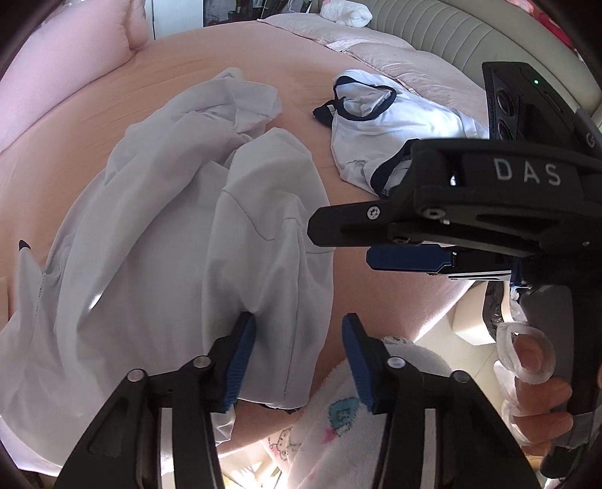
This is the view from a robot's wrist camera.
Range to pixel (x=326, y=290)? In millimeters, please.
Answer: Approximately 135 mm.
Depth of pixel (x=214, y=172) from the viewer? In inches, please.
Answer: Approximately 6.1 in.
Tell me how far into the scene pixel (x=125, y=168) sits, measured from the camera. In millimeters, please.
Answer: Approximately 104 mm.
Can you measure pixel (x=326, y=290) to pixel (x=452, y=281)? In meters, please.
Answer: Approximately 0.162 m.
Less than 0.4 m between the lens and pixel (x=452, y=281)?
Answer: Yes.
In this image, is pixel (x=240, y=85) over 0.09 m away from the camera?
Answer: Yes.
